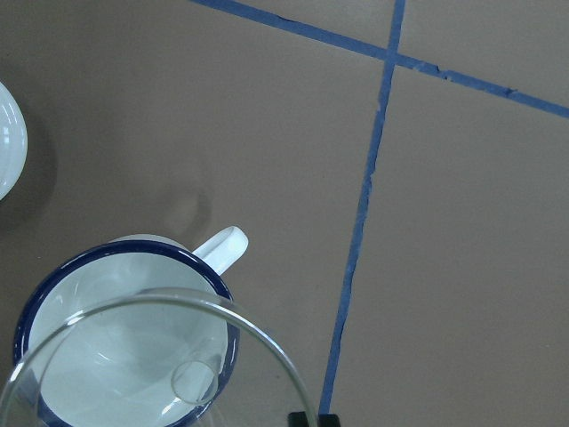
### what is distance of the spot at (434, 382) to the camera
15.1 inches.

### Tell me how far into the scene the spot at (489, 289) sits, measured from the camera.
15.6 inches.

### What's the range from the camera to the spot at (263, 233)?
13.1 inches.

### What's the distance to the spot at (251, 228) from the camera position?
13.0 inches.

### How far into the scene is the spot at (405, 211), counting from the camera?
14.4 inches.

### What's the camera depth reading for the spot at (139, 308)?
8.1 inches.

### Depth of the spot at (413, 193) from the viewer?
14.4 inches.

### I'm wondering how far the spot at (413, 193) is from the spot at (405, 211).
0.7 inches.

